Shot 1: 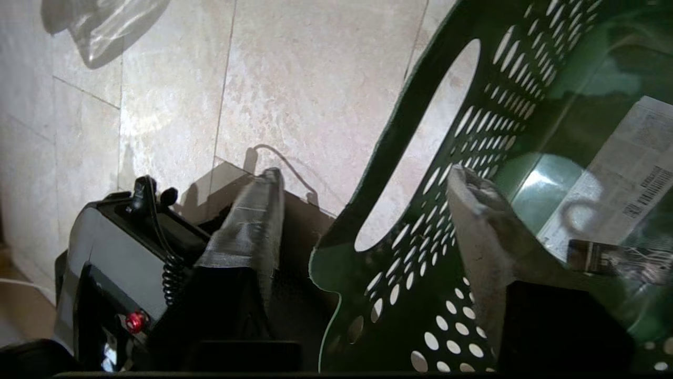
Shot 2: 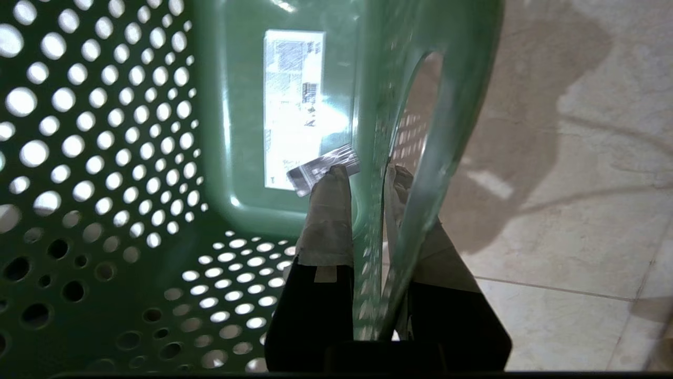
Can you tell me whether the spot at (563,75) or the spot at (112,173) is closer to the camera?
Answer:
The spot at (112,173).
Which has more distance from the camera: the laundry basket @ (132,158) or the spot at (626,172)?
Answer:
The spot at (626,172).
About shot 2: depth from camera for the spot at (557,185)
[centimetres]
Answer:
Roughly 37.4 cm.
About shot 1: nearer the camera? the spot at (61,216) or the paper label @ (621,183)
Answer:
The paper label @ (621,183).
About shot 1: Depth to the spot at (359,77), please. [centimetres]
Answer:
Roughly 48.5 cm.
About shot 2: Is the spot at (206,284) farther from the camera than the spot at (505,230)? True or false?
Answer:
False.
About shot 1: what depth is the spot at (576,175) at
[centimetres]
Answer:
Roughly 37.3 cm.
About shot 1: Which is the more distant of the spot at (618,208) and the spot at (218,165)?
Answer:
The spot at (218,165).
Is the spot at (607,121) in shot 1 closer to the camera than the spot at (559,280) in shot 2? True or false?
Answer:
True.
